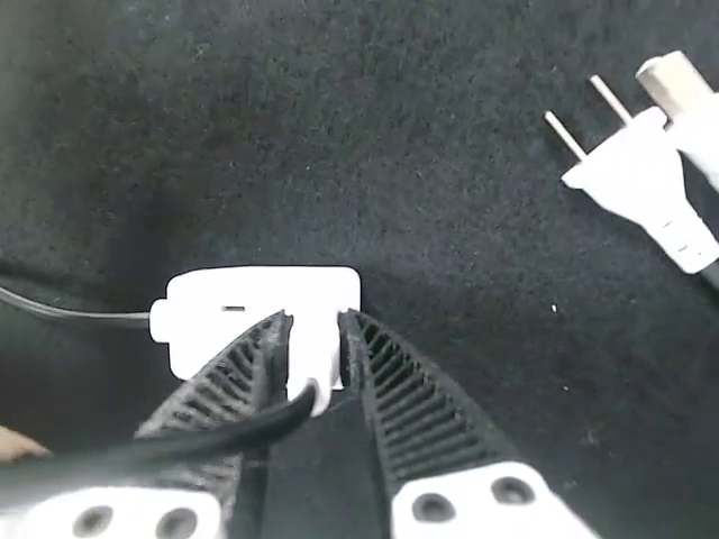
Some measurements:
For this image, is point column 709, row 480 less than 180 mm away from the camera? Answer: yes
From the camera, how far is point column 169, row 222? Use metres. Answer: 0.141
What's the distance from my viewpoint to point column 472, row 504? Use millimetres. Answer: 75
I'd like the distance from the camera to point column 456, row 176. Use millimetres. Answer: 125
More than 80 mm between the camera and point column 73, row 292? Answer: yes
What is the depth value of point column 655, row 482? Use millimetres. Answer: 126
